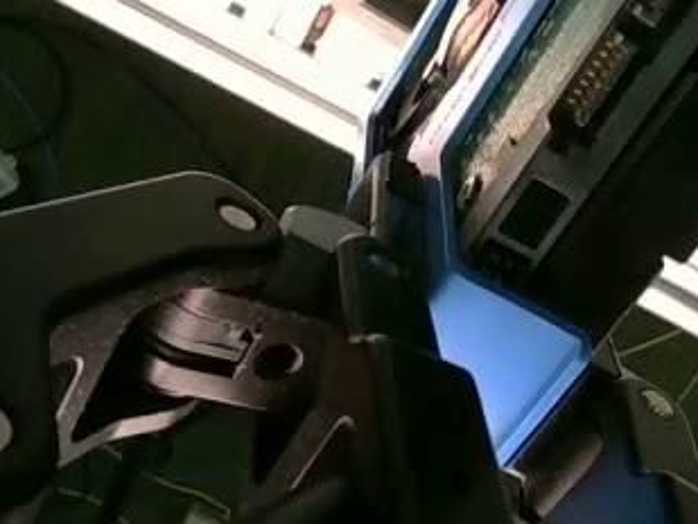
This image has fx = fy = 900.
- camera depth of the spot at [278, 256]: 5 inches.
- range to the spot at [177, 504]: 66 inches.
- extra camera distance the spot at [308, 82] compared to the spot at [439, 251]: 13 inches.
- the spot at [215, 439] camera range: 63 inches.
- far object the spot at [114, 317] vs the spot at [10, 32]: The spot at [10, 32].
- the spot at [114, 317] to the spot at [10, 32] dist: 54 inches.
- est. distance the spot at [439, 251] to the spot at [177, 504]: 65 inches.
